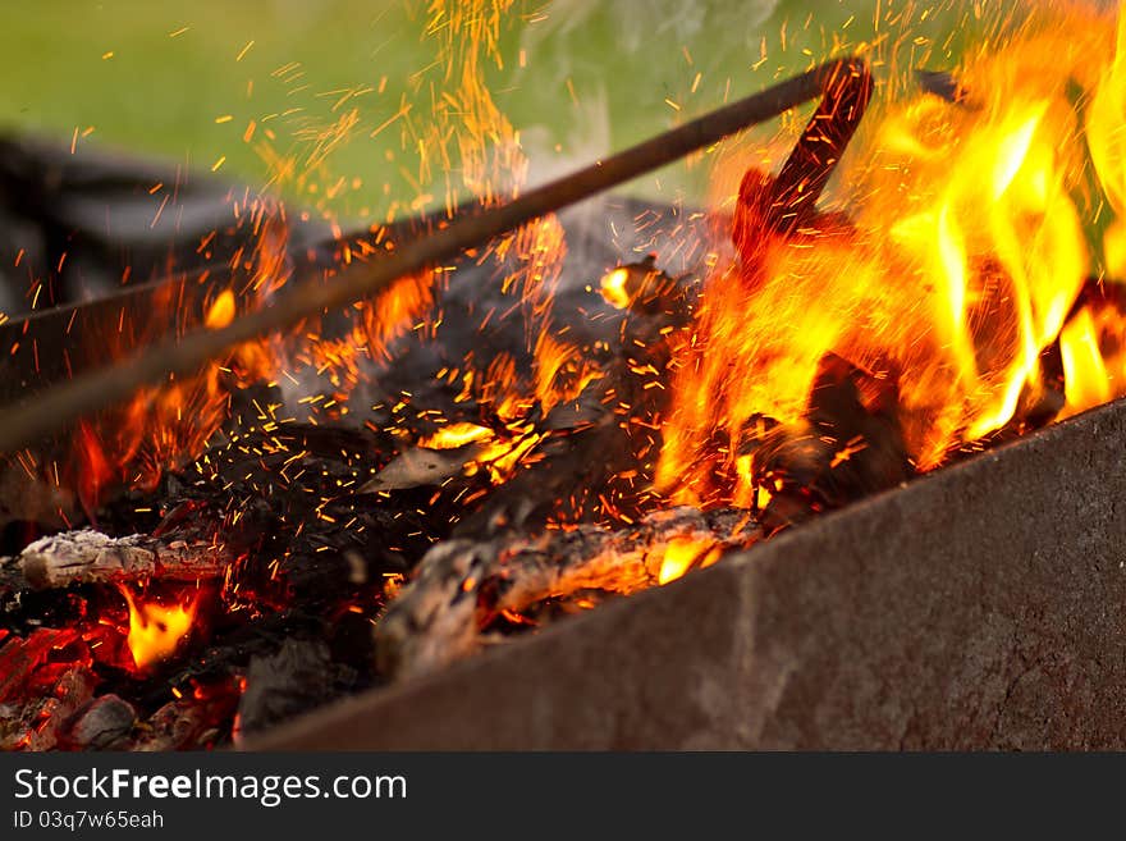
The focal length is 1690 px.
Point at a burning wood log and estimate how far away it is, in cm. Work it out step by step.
Position in the image: (540, 576)
Edge pixels: (375, 634), (747, 515)
Size in the image = sqrt((747 - 375)**2 + (634 - 515)**2) = 391 px
Real size ~ 19.0 cm
Depth = focal length * real size / size in the image = 1690 * 19.0 / 391 = 82.1 cm
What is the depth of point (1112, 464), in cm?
91.0
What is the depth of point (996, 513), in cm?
84.6
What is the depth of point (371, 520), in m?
1.01
